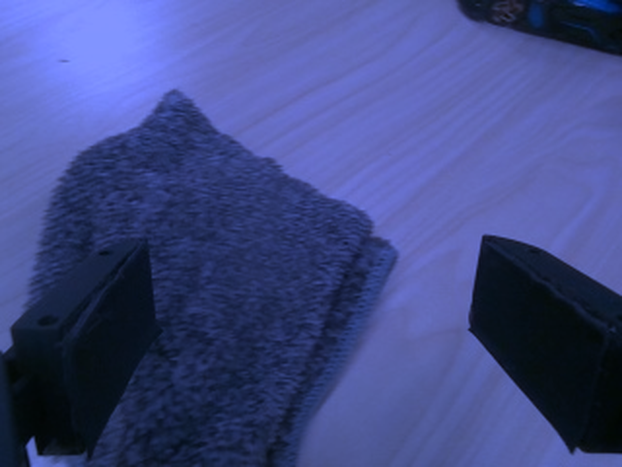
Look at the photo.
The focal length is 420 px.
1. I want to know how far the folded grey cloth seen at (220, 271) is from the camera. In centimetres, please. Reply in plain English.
It's 14.2 centimetres away.
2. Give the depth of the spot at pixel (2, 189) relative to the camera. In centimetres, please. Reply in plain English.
Roughly 17.0 centimetres from the viewpoint.
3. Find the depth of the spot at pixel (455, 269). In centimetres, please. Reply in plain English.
The depth is 19.2 centimetres.
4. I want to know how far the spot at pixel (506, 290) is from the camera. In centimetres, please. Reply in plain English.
Estimated at 8.8 centimetres.
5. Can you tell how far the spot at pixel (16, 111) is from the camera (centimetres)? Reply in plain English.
I'd say 19.0 centimetres.
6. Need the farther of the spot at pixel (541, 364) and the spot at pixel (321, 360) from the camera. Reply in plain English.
The spot at pixel (321, 360).
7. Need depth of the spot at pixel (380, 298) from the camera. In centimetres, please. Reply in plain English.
Somewhere near 17.8 centimetres.
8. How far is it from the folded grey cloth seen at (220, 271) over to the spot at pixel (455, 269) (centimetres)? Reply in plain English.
That's roughly 10.6 centimetres.
